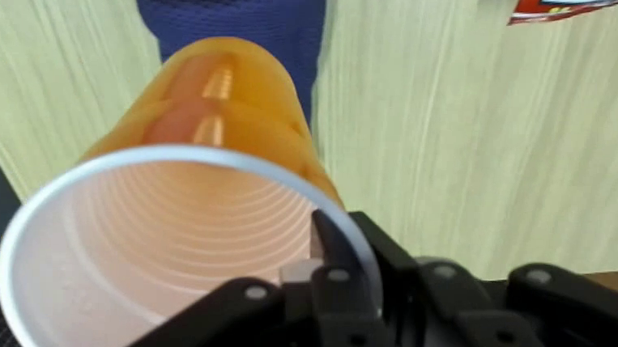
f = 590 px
[request] Tell me how far it is between the spot at pixel <439, 342> and the spot at pixel <561, 230>. (Unit: cm)
[reply] That's roughly 56.8 cm.
[request] Camera distance of the spot at pixel <363, 57>? (Unit: cm)
[reply] Its depth is about 47.6 cm.
[request] Distance from the spot at pixel <363, 57> to the spot at pixel <88, 116>? (Unit: cm)
[reply] Best guess: 23.8 cm.
[request] Camera-to-spot at pixel <88, 116> range? (Unit: cm)
[reply] Approximately 50.0 cm.
[request] Between the spot at pixel <439, 342> and the spot at pixel <481, 162>, what's closest to the camera?
[reply] The spot at pixel <439, 342> is nearer.
[request] Tell me the distance from the viewpoint to the spot at pixel <116, 80>. (Unit: cm)
[reply] Somewhere near 47.8 cm.
[request] Which is nearer to the camera, would you say: the spot at pixel <544, 19> or the spot at pixel <561, 230>?
[reply] It looks like the spot at pixel <544, 19> is nearer.
